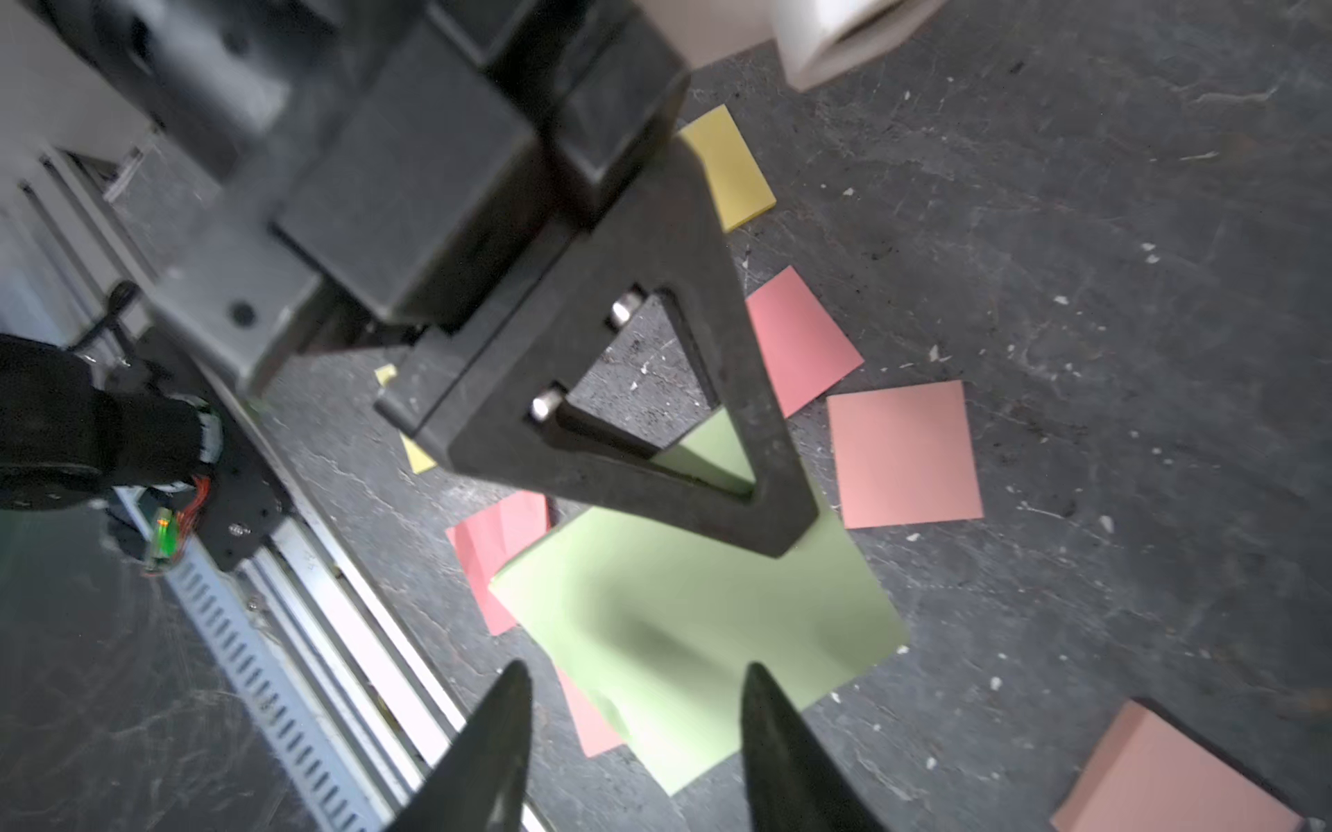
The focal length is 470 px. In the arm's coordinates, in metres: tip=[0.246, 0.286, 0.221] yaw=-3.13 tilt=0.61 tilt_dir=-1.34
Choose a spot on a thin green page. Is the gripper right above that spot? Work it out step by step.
Thin green page: pixel (649, 608)
Going straight down, the gripper lands at: (656, 651)
Error right in the picture ~ -0.001 m
Error up in the picture ~ 0.010 m
Picture right, in the arm's axes = (cos(yaw), sin(yaw)) = (cos(-3.13), sin(-3.13)) = (-1.000, -0.012)
Picture up, in the arm's axes = (-sin(yaw), cos(yaw)) = (0.012, -1.000)
Move = error right * picture right + error up * picture up = -0.001 * (-1.000, -0.012) + 0.010 * (0.012, -1.000) = (0.001, -0.010) m
New position = tip + move = (0.246, 0.286) + (0.001, -0.010) = (0.247, 0.276) m
Distance to move = sqrt(0.001**2 + (-0.010)**2) = 0.010 m
Lined up (within 0.02 m)? 0.010 < 0.02, so yes
